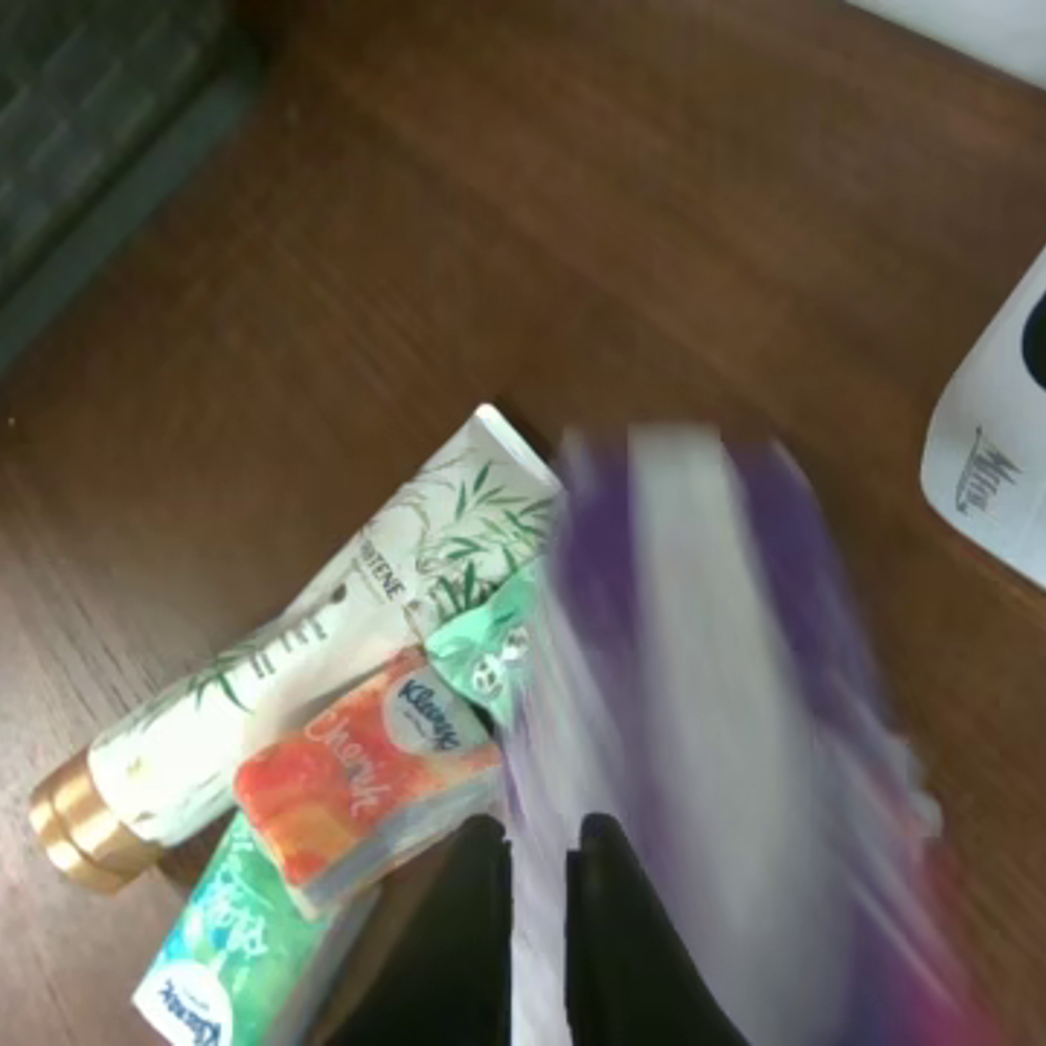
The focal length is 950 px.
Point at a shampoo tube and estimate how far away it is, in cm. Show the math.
Position in the image: (454, 536)
Endpoints: (59, 864), (537, 457)
Size in the image = √((537 - 59)² + (864 - 457)²) = 628 px
True size ≈ 21.2 cm
Depth = focal length × true size / size in the image = 950 × 21.2 / 628 = 32.1 cm
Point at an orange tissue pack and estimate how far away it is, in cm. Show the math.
Position in the image: (376, 780)
Endpoints: (266, 845), (472, 714)
Size in the image = √((472 - 266)² + (845 - 714)²) = 244 px
True size ≈ 7.2 cm
Depth = focal length × true size / size in the image = 950 × 7.2 / 244 = 28.0 cm
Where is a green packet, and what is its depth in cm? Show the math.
Position in the image: (248, 963)
Endpoints: (182, 916), (323, 993)
Size in the image = √((323 - 182)² + (993 - 916)²) = 161 px
True size ≈ 5.3 cm
Depth = focal length × true size / size in the image = 950 × 5.3 / 161 = 31.3 cm
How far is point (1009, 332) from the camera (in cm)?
23.6
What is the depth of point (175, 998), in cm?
29.6
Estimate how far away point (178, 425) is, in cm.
43.1
